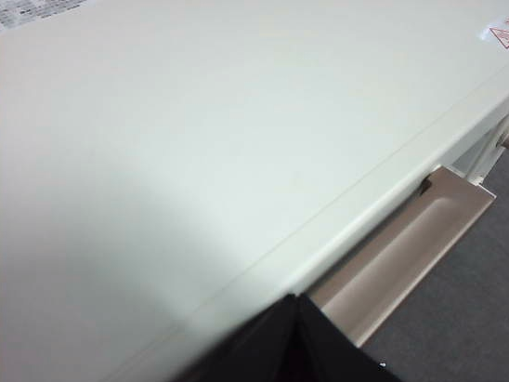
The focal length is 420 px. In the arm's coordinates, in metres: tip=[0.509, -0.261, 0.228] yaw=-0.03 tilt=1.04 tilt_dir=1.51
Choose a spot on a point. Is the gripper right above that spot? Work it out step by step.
Point: at (296, 298)
Spot straight below the gripper: (299, 324)
Gap right in the image ≈ -0.001 m
Gap up in the image ≈ 0.007 m
Image right, in the arm's axes = (cos(yaw), sin(yaw)) = (cos(-0.03), sin(-0.03)) = (1.000, -0.030)
Image up, in the arm's axes = (-sin(yaw), cos(yaw)) = (0.030, 1.000)
Move = gap right * image right + gap up * image up = -0.001 * (1.000, -0.030) + 0.007 * (0.030, 1.000) = (-0.001, 0.007) m
Goal = tip + move = (0.509, -0.261) + (-0.001, 0.007) = (0.508, -0.254) m
Length of the move = sqrt((-0.001)^2 + 0.007^2) = 0.007 m
Lined up (within 0.02 m)? 0.007 < 0.02, so yes
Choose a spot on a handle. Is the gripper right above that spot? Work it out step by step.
Handle: at (399, 259)
Spot straight below the gripper: (299, 324)
Gap right in the image ≈ 0.038 m
Gap up in the image ≈ 0.033 m
Image right, in the arm's axes = (cos(yaw), sin(yaw)) = (cos(-0.03), sin(-0.03)) = (1.000, -0.030)
Image up, in the arm's axes = (-sin(yaw), cos(yaw)) = (0.030, 1.000)
Move = gap right * image right + gap up * image up = 0.038 * (1.000, -0.030) + 0.033 * (0.030, 1.000) = (0.039, 0.032) m
Goal = tip + move = (0.509, -0.261) + (0.039, 0.032) = (0.548, -0.229) m
Length of the move = sqrt(0.039^2 + 0.032^2) = 0.050 m
Lined up (within 0.02 m)? 0.050 >= 0.02, so no
